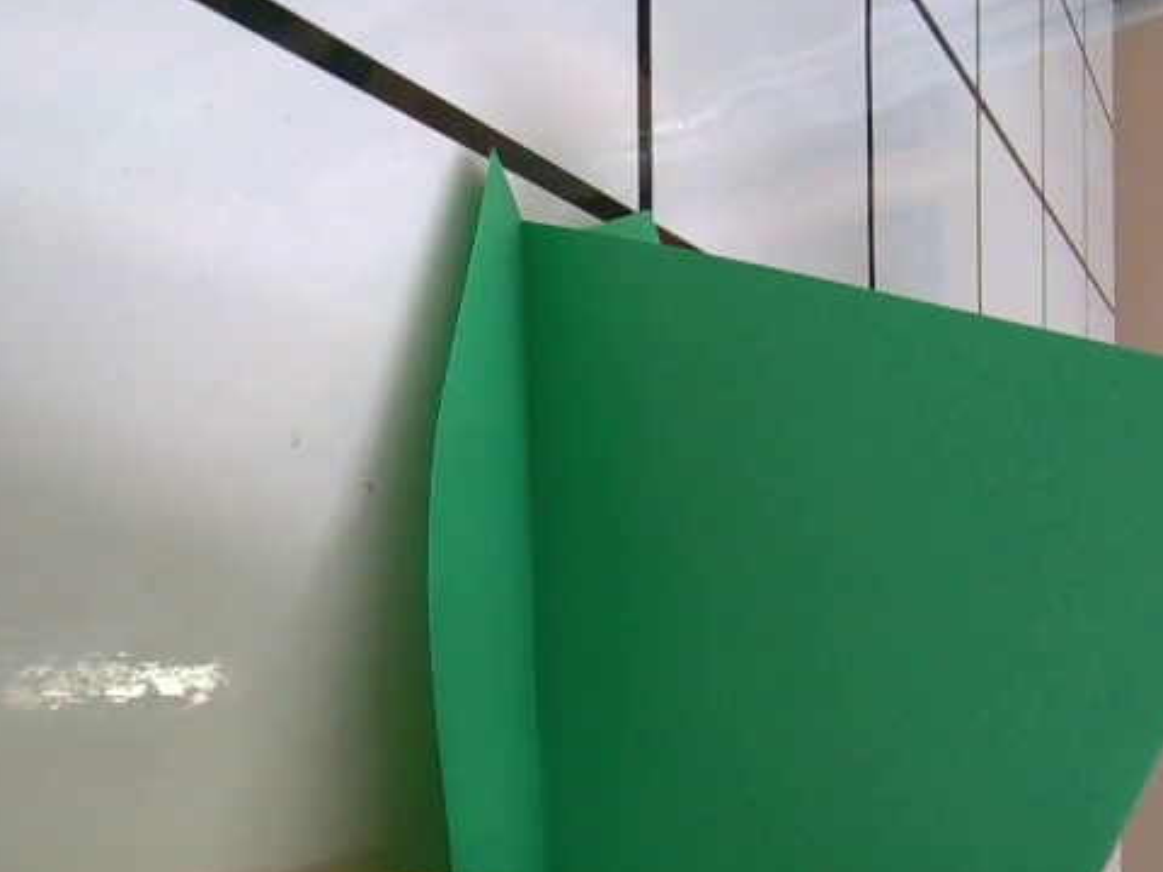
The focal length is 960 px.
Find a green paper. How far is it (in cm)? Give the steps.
Location: (825, 580)
Opposite edges: (431, 585), (1143, 782)
Size in pixels = sqrt((1143 - 431)**2 + (782 - 585)**2) = 739 px
Actual size ~ 6.6 cm
Depth = focal length * actual size / size in pixels = 960 * 6.6 / 739 = 8.6 cm
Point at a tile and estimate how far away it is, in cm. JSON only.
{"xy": [754, 76], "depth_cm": 16.8}
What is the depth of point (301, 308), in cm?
9.1
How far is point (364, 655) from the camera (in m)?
0.096
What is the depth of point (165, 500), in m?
0.080
